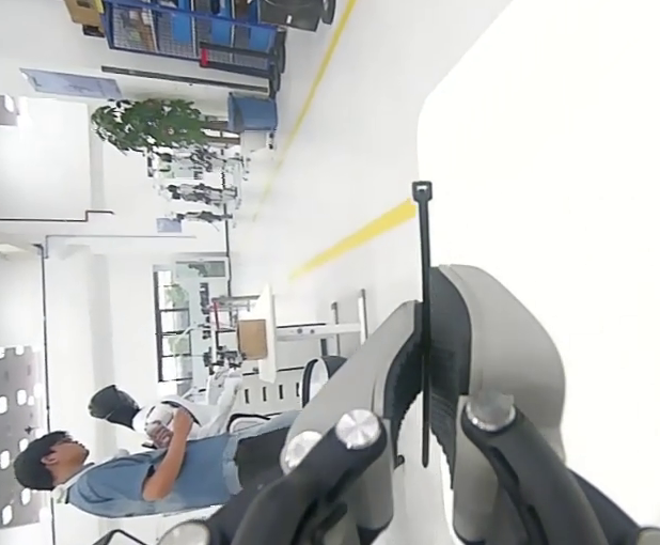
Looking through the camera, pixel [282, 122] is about 5.2 meters away.
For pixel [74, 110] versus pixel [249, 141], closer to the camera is pixel [249, 141].
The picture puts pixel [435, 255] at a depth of 0.6 meters.
